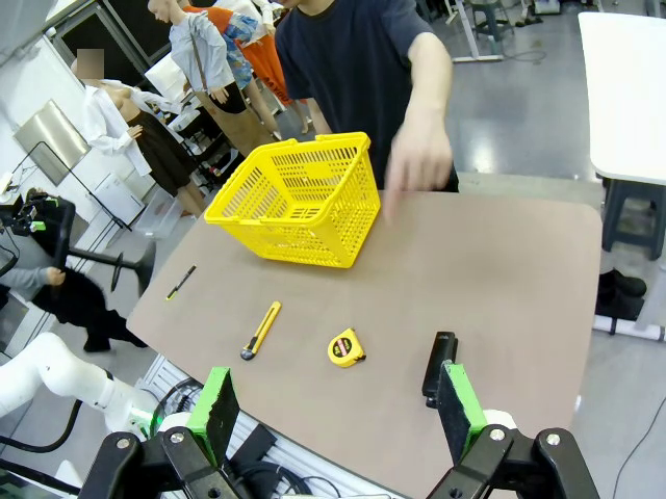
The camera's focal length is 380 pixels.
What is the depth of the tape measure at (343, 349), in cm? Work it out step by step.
True size ≈ 6.2 cm
Opposite edges: (328, 357), (359, 342)
Size in the image = √((359 - 328)² + (357 - 342)²) = 34 px
Distance = focal length · true size / size in the image = 380 · 6.2 / 34 = 69.3 cm
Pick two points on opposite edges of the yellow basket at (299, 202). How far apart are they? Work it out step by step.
True size ≈ 28.9 cm
Opposite edges: (292, 139), (292, 261)
Size in the image = 261 - 139 = 122 px
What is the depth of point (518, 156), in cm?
203.2
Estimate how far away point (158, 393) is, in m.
1.02
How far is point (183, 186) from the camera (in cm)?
249.9
